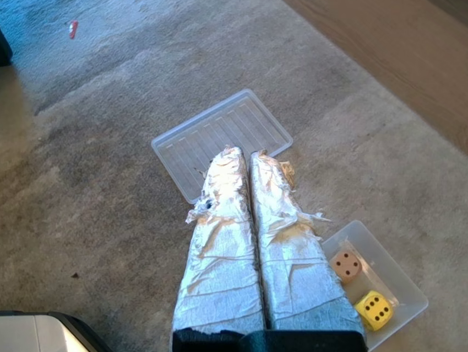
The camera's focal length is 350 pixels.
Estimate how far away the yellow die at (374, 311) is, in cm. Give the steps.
Actual span ~ 5.5 cm
Opposite edges: (363, 297), (385, 324)
Apparent span = sqrt((385 - 363)**2 + (324 - 297)**2) = 35 px
Distance from the camera = focal length * actual span / apparent span = 350 * 5.5 / 35 = 55.0 cm
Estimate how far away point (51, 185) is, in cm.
78.3
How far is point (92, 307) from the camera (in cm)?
67.2
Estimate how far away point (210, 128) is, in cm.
81.5
